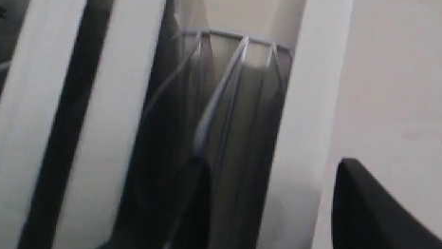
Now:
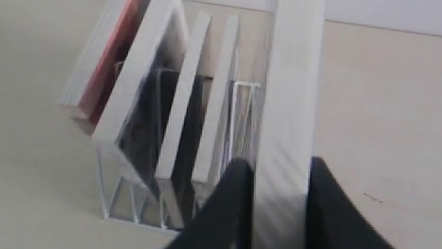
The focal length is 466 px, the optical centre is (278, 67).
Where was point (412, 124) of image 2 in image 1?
out of view
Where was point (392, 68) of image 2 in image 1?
out of view
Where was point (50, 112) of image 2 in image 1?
out of view
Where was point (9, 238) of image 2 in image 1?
out of view
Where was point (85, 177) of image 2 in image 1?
out of view
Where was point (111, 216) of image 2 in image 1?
out of view
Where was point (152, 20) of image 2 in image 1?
out of view
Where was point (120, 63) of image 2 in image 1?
out of view
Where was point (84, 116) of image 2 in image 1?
out of view
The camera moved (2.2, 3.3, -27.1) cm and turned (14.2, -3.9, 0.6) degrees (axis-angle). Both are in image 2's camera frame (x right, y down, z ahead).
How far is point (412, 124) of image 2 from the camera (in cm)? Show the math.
Match in image 1: out of view, so can't triangulate
Depth by eye ≈ 57.0 cm
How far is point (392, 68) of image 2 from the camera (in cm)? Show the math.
Match in image 1: out of view, so can't triangulate
Depth by eye ≈ 60.9 cm
